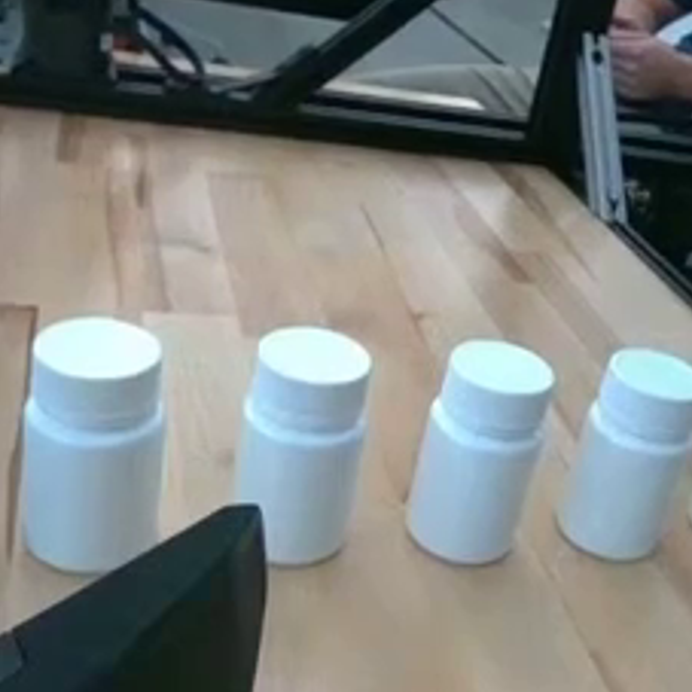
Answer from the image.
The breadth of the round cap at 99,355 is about 0.034 meters.
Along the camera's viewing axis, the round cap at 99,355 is 0.280 meters out.
